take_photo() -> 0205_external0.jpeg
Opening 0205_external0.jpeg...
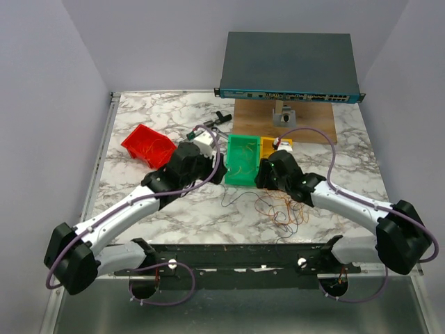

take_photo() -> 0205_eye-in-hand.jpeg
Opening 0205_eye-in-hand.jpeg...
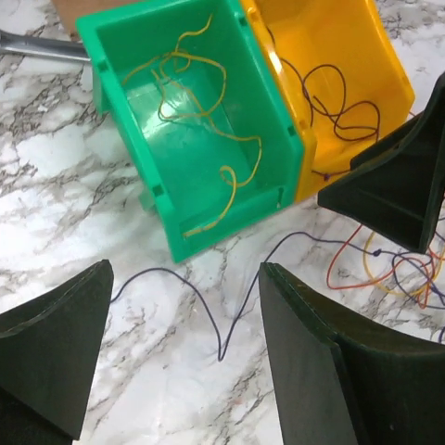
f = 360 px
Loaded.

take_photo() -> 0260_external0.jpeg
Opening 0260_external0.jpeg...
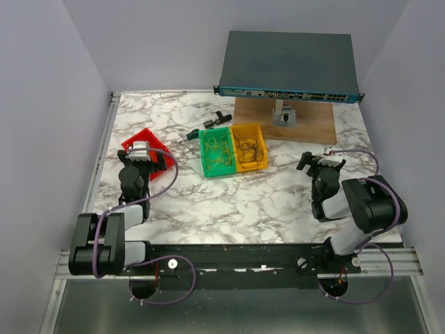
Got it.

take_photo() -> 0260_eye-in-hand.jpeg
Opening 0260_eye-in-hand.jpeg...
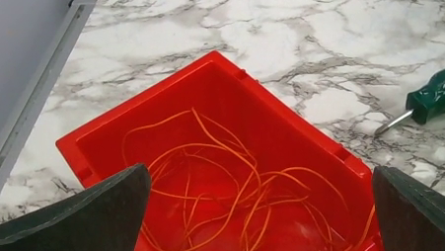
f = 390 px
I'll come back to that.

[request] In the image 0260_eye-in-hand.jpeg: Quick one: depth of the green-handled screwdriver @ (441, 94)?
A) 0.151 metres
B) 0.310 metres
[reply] B
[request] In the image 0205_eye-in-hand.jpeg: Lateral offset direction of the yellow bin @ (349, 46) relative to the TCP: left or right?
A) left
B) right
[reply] B
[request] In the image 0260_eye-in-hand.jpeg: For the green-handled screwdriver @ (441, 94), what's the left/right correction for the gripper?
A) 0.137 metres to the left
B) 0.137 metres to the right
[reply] B
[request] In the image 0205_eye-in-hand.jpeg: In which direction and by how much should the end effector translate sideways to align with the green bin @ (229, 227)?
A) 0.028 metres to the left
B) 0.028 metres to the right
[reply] B
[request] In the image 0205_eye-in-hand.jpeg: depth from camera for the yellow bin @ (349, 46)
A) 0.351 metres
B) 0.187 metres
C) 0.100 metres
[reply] A
